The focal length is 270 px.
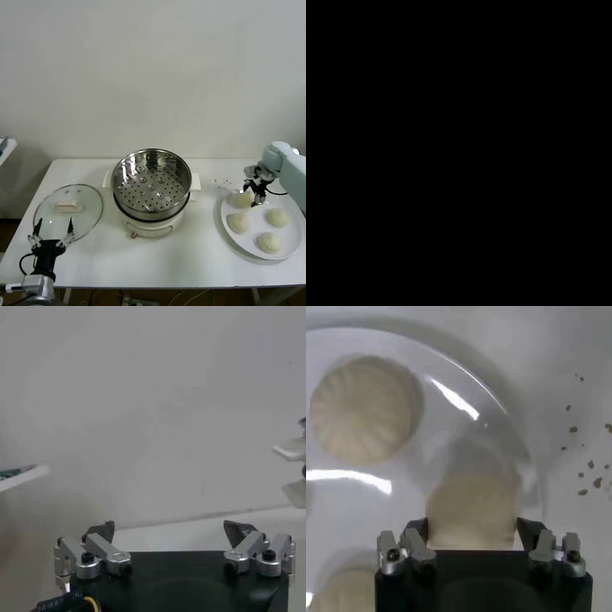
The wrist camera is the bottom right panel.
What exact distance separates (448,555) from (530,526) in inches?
3.27

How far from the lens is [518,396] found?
259 mm

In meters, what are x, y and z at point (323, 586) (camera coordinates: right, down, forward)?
(-0.120, 0.113, 0.239)

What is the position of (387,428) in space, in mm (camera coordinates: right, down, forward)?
(-56, -24, 212)

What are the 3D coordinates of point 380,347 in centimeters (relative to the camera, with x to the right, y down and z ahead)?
(-6.3, -9.0, 21.9)

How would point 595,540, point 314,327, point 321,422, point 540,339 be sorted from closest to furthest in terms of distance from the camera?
1. point 321,422
2. point 314,327
3. point 540,339
4. point 595,540

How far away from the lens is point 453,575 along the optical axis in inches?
5.70

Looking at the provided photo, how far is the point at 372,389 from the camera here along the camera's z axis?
0.210 metres

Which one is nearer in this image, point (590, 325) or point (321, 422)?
point (321, 422)

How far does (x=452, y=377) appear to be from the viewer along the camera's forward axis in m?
0.228

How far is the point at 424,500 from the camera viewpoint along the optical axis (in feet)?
0.831

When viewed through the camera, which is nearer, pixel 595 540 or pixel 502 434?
pixel 502 434

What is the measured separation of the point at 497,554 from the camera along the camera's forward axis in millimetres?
162

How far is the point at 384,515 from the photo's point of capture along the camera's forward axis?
0.251 m

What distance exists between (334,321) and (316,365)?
4.7cm

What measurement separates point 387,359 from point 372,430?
0.062 meters

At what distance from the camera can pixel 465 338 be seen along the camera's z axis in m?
0.249

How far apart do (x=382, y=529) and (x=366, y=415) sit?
0.108m

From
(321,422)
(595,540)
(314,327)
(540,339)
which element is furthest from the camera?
(595,540)

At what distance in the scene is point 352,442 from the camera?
208 millimetres

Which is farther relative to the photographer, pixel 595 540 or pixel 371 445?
pixel 595 540

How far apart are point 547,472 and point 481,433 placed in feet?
0.268

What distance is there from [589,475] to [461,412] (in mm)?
145
